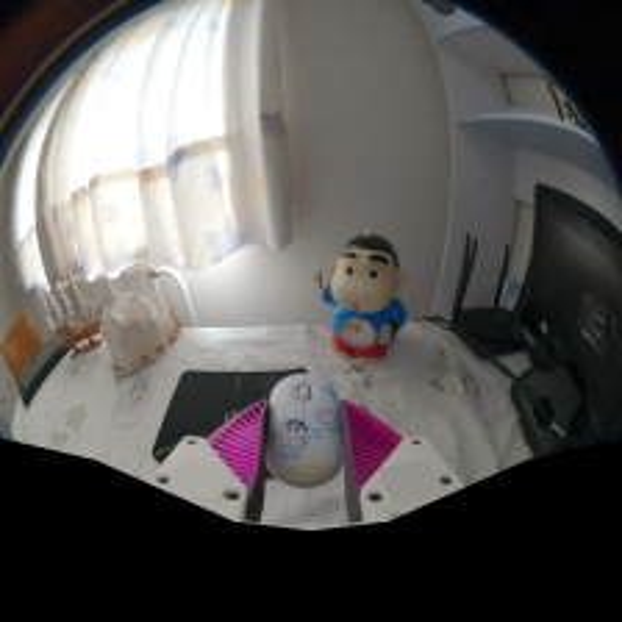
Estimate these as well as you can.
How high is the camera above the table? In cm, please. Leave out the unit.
32.6
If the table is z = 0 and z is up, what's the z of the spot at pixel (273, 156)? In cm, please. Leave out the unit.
36.8
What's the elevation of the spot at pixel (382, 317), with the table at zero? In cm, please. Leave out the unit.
9.9
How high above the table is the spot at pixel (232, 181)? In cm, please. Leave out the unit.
31.8
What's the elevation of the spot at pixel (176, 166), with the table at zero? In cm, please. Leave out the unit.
38.7
